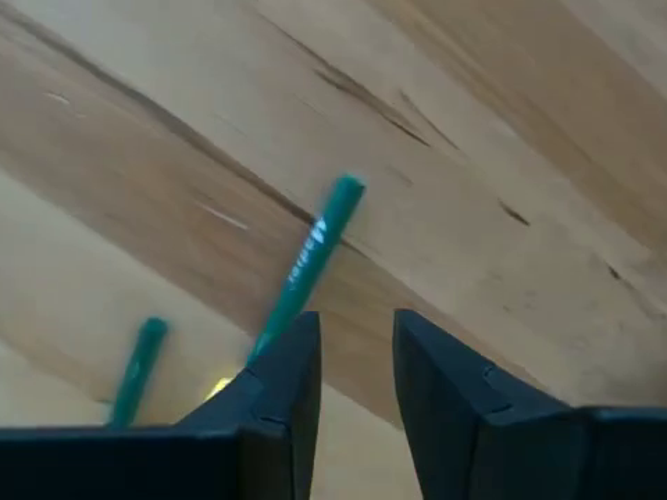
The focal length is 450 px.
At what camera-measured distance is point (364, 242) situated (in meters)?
0.144

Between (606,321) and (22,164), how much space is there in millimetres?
195

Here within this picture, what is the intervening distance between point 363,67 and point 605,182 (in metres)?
0.081

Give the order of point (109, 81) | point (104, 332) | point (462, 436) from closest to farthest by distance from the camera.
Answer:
point (462, 436)
point (109, 81)
point (104, 332)

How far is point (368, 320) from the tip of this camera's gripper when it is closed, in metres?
0.044

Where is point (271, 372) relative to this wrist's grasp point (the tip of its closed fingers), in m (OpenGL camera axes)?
(-0.015, -0.001, 0.037)

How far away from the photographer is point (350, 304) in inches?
5.94

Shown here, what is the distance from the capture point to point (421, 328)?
92 millimetres

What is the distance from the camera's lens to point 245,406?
6.2 centimetres

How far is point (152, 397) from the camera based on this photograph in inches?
6.28

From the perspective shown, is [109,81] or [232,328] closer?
[109,81]

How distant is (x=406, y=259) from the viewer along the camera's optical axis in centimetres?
14.6

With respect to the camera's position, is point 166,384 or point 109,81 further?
point 166,384

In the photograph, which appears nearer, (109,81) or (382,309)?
(109,81)

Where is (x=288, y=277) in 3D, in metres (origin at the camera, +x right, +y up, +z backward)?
(-0.015, -0.009, -0.147)

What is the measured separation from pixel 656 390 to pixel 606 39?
0.395 feet

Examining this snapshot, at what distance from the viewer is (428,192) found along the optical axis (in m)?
0.140

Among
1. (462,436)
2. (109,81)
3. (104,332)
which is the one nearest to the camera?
(462,436)

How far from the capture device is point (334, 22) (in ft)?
0.411

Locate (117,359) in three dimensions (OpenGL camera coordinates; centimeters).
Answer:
(-7.6, -3.8, -15.4)

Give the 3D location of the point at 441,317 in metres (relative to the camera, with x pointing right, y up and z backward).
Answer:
(0.036, -0.023, -0.153)

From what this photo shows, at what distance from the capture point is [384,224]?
0.469 ft

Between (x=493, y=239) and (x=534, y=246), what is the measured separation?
13mm

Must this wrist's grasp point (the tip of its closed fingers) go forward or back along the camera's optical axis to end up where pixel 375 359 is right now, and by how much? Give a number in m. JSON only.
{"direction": "forward", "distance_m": 0.048}

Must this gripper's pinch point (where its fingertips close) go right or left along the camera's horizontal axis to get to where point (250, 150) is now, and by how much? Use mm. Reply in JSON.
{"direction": "left", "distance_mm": 30}

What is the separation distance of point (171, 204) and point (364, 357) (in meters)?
0.082

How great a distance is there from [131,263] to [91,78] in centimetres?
5.7
